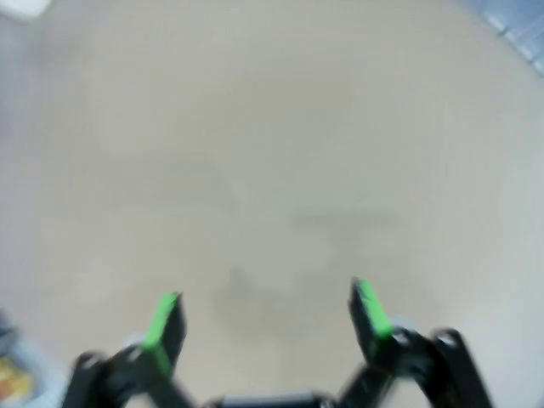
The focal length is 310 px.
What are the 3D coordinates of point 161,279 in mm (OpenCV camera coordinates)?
(-94, 58, 247)

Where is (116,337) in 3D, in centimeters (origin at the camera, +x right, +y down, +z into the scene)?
(-14.8, 12.1, 25.0)

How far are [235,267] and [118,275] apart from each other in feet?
0.357

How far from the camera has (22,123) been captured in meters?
0.252

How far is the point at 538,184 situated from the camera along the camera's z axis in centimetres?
23.2

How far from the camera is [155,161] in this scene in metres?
0.246

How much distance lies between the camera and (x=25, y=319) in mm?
257

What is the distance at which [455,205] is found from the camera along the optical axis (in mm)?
236

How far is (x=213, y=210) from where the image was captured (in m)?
0.244

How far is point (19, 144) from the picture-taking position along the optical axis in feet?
0.828

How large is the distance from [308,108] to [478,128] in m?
0.164

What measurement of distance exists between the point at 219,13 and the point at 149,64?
8.2 centimetres

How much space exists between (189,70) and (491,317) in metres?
0.363

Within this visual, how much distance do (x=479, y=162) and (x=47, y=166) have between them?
0.418 meters

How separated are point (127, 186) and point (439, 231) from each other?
271mm

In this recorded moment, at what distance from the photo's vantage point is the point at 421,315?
0.771ft

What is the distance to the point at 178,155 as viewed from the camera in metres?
0.245

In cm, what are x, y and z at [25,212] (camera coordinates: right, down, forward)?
(-26.2, 0.2, 25.3)
